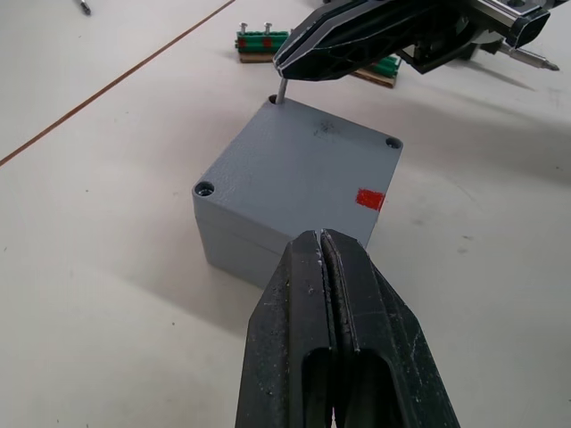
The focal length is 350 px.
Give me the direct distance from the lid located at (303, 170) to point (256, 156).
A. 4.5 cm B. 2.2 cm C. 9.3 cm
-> B
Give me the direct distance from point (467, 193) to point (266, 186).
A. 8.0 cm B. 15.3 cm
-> B
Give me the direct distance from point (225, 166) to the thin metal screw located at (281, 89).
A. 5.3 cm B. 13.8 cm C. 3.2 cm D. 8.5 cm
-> A
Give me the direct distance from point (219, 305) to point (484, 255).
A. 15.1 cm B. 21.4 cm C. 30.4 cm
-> A
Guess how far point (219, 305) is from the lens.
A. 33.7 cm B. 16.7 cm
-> B
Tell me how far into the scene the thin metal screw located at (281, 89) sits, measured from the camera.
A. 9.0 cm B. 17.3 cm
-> B
